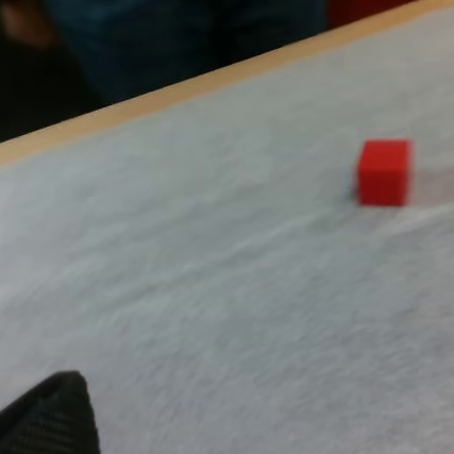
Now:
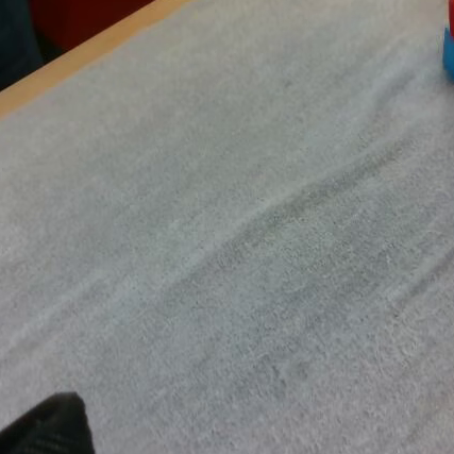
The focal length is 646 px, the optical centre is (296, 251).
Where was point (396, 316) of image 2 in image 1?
out of view
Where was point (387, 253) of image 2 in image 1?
out of view
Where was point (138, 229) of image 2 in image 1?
hidden
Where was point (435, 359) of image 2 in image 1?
out of view
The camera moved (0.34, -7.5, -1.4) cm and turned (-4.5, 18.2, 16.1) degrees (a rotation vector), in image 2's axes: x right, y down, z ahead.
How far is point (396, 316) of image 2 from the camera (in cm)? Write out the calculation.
In image 1: out of view, so can't triangulate
Depth ≈ 45.9 cm
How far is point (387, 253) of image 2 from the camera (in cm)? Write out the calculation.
In image 1: out of view, so can't triangulate
Depth ≈ 48.9 cm
